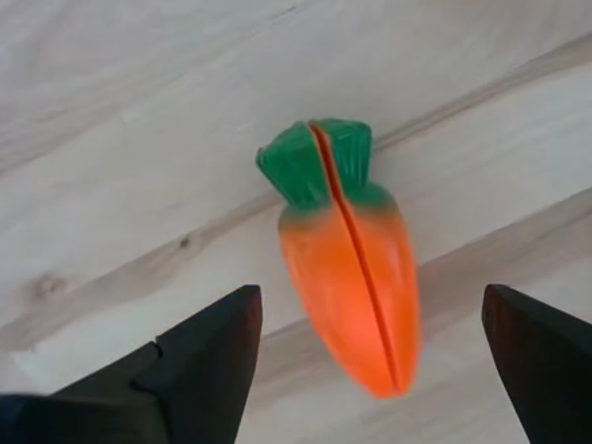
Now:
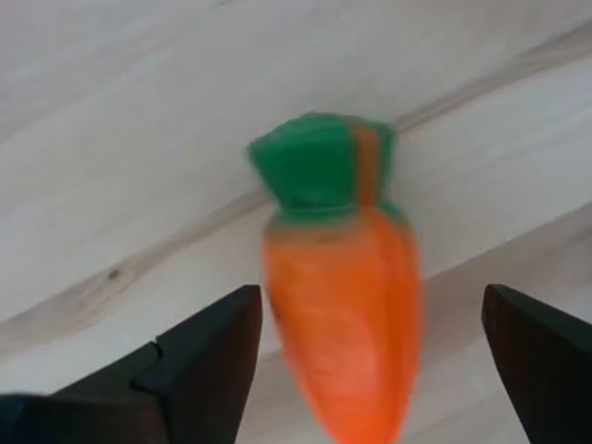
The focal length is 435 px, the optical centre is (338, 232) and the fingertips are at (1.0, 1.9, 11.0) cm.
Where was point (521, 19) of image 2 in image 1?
[535, 28]
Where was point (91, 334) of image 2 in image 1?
[163, 295]
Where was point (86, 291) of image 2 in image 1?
[159, 258]
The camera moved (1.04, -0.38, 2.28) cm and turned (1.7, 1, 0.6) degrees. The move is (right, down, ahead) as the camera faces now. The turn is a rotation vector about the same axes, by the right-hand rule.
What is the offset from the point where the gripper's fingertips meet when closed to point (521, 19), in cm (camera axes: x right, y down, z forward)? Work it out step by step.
Same point in image 1: (535, 28)
Lens distortion: small
With the camera's turn undone = (535, 28) rotated by (-1.7, -1, -0.6) degrees = (521, 43)
Parallax in y = 43 − 19 = 24 px
Pixels from centre = 43 − 232 = -189 px
Depth = (focal length × move down − pixels from centre × move ahead) / parallax = (435 × (-0.38) − (-189) × 2.28) / 24 = (-165.3 − (-430.92)) / 24 = 265.62 / 24 = 11.1 cm
Right of the camera = (x − centre x) × depth / focal length = (521 − 338) × 11.1 / 435 = 4.7 cm
Down from the camera = (y − centre y) × depth / focal length = (19 − 232) × 11.1 / 435 = -5.4 cm
Offset = (right, down, depth) − fingertips = (4.7, -5.4, 11.1) − (1.0, 1.9, 11.0) = (3.7, -7.3, 0.1) cm
Is that point where the fingertips would close? no
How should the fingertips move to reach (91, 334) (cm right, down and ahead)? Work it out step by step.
Same point in image 1: (163, 295)
Lens distortion: small
With the camera's turn undone = (163, 295) rotated by (-1.7, -1, -0.6) degrees = (154, 311)
Parallax in x = 154 − 91 = 63 px
Pixels from centre = 154 − 338 = -184 px
Depth = (focal length × move right − pixels from centre × move ahead) / parallax = (435 × 1.04 − (-184) × 2.28) / 63 = (452.4 − (-419.52)) / 63 = 871.92 / 63 = 13.8 cm
Right of the camera = (x − centre x) × depth / focal length = (91 − 338) × 13.8 / 435 = -7.8 cm
Down from the camera = (y − centre y) × depth / focal length = (334 − 232) × 13.8 / 435 = 3.2 cm
Offset = (right, down, depth) − fingertips = (-7.8, 3.2, 13.8) − (1.0, 1.9, 11.0) = (-8.8, 1.3, 2.8) cm
Is that point where the fingertips would close? no
